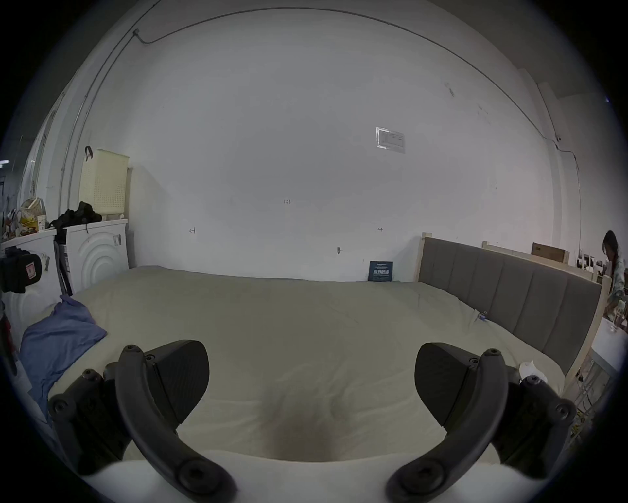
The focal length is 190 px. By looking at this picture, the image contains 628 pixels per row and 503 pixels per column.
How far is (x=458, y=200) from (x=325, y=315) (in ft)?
4.246

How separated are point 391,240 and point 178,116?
6.300 feet

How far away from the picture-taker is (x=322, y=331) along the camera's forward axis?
0.589 meters

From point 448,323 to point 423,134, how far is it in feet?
4.100

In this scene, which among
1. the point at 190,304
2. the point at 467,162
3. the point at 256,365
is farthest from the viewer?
the point at 467,162

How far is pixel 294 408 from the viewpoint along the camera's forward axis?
0.289m

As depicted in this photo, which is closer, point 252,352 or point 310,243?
point 252,352

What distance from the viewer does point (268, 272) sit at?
1.175 metres

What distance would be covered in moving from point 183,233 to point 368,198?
1304 millimetres

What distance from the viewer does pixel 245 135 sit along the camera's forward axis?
1034 mm

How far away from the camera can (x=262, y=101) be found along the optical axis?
0.989m

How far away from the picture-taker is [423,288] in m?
1.012

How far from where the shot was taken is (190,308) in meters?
0.621

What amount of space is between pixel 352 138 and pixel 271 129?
0.531 meters

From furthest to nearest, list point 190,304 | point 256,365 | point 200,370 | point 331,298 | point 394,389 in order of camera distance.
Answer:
point 331,298 → point 190,304 → point 256,365 → point 394,389 → point 200,370

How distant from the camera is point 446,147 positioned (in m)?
1.038

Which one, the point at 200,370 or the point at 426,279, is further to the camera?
the point at 426,279

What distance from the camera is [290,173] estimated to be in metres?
1.083

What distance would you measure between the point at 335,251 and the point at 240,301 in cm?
64.2

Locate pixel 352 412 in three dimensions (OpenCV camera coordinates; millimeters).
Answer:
(79, 328, 284)

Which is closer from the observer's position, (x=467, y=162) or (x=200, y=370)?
(x=200, y=370)

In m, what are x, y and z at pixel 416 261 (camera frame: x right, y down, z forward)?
(0.720, 0.069, 1.182)

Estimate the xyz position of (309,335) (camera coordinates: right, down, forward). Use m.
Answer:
(-0.015, 0.270, 0.561)
